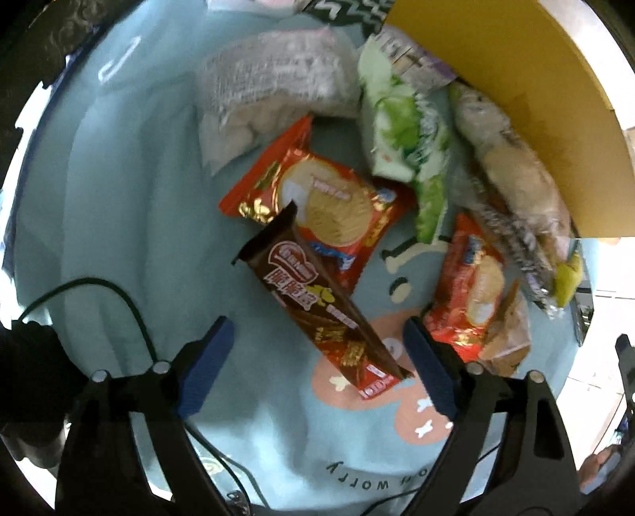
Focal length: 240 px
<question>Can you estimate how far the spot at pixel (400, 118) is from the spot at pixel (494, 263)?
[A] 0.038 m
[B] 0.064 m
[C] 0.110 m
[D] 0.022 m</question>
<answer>[C]</answer>
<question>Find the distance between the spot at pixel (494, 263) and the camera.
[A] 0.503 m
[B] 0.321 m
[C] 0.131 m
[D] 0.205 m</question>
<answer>[C]</answer>
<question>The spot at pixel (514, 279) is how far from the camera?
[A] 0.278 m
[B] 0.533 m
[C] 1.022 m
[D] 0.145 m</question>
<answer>[D]</answer>
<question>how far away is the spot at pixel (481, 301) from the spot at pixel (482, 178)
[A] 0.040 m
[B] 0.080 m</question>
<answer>[B]</answer>
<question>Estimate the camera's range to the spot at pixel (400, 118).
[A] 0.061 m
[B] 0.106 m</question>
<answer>[B]</answer>
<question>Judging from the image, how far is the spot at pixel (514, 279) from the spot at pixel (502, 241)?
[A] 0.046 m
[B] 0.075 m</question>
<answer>[A]</answer>
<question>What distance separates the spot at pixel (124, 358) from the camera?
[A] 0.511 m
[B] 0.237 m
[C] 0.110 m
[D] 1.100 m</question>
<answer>[C]</answer>
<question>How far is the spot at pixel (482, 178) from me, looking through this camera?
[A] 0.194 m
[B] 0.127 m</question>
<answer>[B]</answer>
